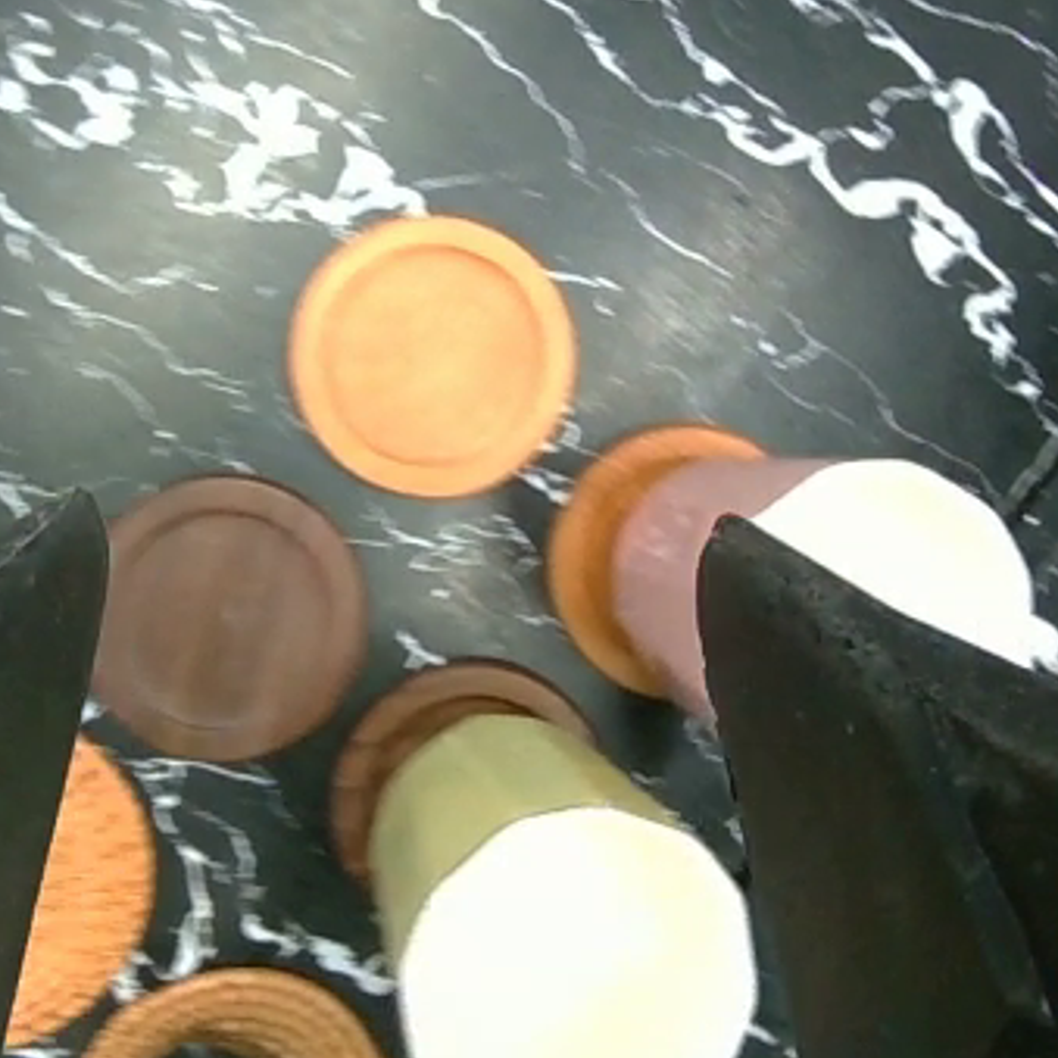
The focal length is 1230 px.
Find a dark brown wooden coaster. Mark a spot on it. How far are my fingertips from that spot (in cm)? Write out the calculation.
Where the fingertips would meet: at (392, 531), depth ≈ 14.9 cm
Dark brown wooden coaster: at (232, 641), depth ≈ 37.9 cm
Forward = object depth − fingertip depth = 37.9 − 14.9 = 23.0 cm
Right of the fingertips ≈ -5.2 cm
Down from the fingertips ≈ 6.3 cm
Straight-line distance = √(forward² + right² + down²) = √(23.0² + (-5.2)² + 6.3²) = 24.4 cm
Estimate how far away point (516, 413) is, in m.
0.391
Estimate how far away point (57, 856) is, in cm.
37.2
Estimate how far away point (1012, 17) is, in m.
0.422
